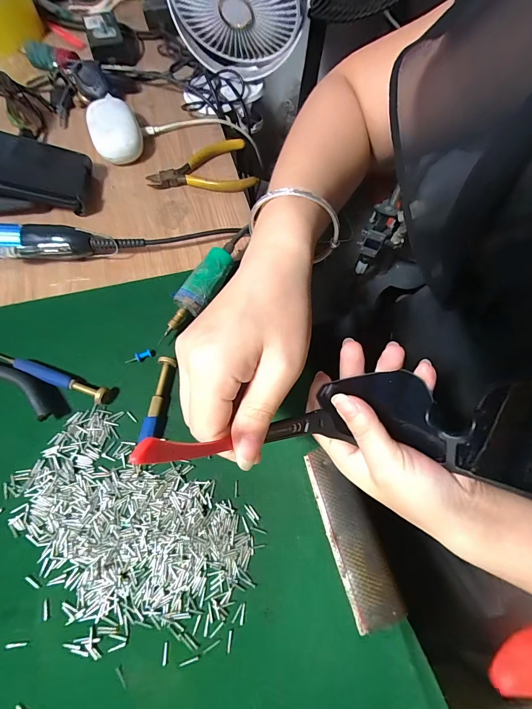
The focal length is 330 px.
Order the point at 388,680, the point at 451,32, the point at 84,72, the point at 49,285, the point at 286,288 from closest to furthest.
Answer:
the point at 286,288 → the point at 451,32 → the point at 388,680 → the point at 49,285 → the point at 84,72

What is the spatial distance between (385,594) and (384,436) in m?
0.119

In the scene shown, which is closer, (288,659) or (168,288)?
(288,659)

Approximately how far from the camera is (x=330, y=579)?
236 millimetres

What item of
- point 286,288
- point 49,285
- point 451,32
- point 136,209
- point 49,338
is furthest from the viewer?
point 136,209

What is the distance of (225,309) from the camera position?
0.536 feet

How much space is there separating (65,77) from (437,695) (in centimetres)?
71.8

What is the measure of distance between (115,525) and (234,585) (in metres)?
0.095

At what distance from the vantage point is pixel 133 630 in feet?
0.717

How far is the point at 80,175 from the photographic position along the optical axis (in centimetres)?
35.9

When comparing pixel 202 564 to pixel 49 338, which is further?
pixel 49 338

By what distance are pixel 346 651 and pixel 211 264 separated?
0.307 meters

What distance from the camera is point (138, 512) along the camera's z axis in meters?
0.245

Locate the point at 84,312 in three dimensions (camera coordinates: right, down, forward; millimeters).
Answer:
(-171, -40, 314)

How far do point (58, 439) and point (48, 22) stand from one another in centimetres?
66.7

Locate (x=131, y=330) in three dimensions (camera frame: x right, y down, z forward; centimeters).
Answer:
(-12.6, -2.2, 31.2)

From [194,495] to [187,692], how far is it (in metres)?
0.113

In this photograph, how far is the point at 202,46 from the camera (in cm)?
44.2

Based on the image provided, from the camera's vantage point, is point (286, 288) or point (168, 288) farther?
point (168, 288)

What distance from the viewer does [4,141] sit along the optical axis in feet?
1.114

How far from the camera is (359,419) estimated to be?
20.5 centimetres

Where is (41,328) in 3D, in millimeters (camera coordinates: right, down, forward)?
(-204, -24, 304)

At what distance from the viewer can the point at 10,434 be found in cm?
26.5
